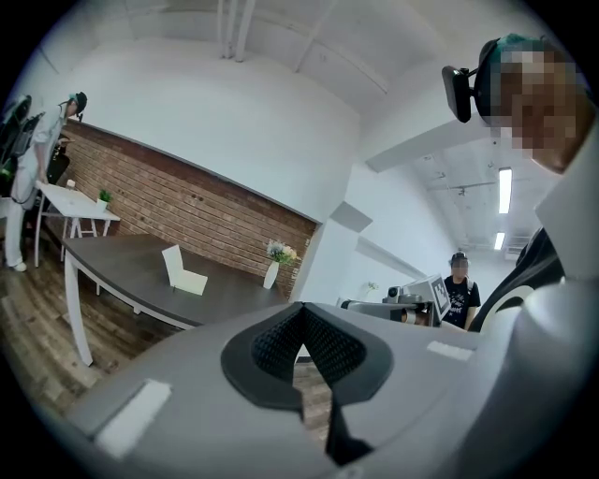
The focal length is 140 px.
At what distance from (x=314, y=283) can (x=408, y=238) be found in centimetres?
170.9

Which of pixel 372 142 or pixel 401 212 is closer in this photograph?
pixel 372 142

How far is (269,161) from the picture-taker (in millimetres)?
1063

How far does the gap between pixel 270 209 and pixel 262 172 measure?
1.063 ft

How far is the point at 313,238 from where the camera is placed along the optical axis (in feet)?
4.463

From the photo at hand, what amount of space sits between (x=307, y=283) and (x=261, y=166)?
1052 mm

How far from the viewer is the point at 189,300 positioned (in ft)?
1.472

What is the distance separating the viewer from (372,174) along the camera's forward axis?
123.2 centimetres

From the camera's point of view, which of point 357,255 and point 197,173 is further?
point 357,255

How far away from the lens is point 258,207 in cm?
118.6

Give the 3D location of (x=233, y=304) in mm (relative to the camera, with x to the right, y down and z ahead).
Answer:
(-319, 319, 590)

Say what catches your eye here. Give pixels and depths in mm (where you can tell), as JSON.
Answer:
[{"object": "open notebook", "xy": [182, 274], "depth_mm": 586}, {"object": "dark grey table", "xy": [122, 263]}]

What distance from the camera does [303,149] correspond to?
3.824 feet

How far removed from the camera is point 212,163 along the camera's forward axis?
35.43 inches

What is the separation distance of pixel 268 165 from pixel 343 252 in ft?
3.381

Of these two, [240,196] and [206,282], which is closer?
[206,282]

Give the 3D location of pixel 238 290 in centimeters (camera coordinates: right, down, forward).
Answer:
(-36.8, 31.3, 75.5)

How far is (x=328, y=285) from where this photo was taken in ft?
4.139
